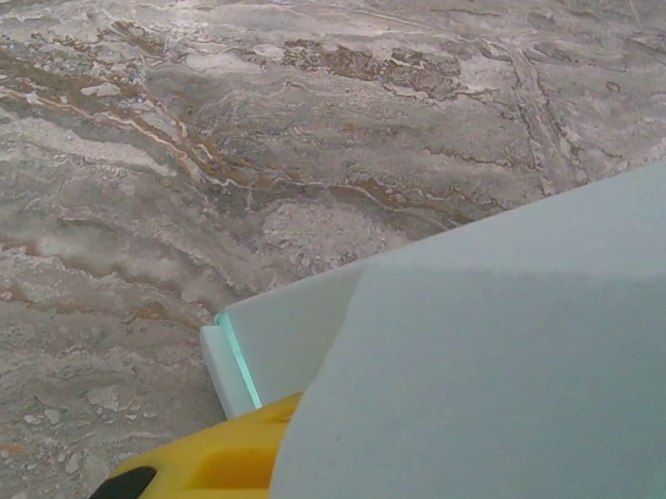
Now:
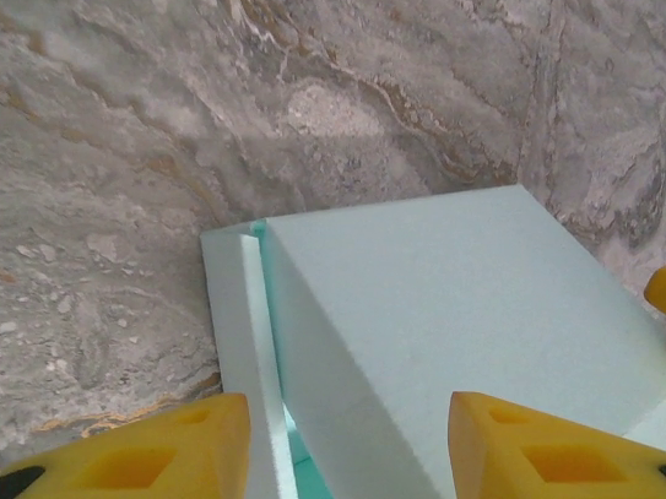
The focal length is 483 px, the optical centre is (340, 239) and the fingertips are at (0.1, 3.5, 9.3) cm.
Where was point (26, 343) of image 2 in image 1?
out of view
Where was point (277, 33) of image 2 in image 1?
[237, 177]
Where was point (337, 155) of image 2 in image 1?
[327, 254]
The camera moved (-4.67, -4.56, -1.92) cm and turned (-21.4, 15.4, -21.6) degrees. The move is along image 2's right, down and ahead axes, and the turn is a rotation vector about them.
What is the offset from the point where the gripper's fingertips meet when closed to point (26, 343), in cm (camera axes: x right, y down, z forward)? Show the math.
In image 1: out of view, so can't triangulate
Depth ≈ 14.2 cm
Right of the camera ≈ -9.4 cm
Down from the camera ≈ 3.1 cm
Offset = (right, down, depth) - fingertips = (-9.4, 3.1, 14.2) - (0.1, 3.5, 9.3) = (-9.5, -0.4, 4.9) cm
Is that point where the fingertips would close? no
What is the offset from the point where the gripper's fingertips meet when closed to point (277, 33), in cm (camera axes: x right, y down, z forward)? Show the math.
In image 1: (237, 177)
Lens distortion: small
Without the rotation = (237, 177) rotated by (21.4, -15.4, 21.6) degrees = (142, -114)
Disparity in y = -114 - 33 = -147 px
Pixels from centre = -114 - 239 = -353 px
Depth = (focal length * move down - pixels from centre * move ahead) / disparity = (483 * (-4.56) - (-353) * (-1.92)) / (-147) = (-2202.48 - 677.76) / (-147) = -2880.24 / (-147) = 19.6 cm
Right of the camera = (x - centre x) * depth / focal length = (277 - 340) * 19.6 / 483 = -2.6 cm
Down from the camera = (y - centre y) * depth / focal length = (33 - 239) * 19.6 / 483 = -8.4 cm
Offset = (right, down, depth) - fingertips = (-2.6, -8.4, 19.6) - (0.1, 3.5, 9.3) = (-2.7, -11.9, 10.3) cm
Is that point where the fingertips would close? no
